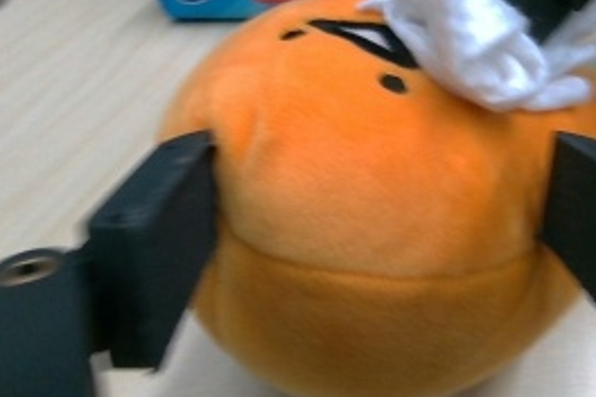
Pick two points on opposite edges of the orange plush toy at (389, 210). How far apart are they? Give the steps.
Physical size ≈ 9.1 cm
Edge pixels: (169, 110), (574, 294)
Size in pixels = √((574 − 169)² + (294 − 110)²) = 445 px
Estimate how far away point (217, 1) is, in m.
0.30
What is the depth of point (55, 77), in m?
0.29
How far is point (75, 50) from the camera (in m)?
0.31
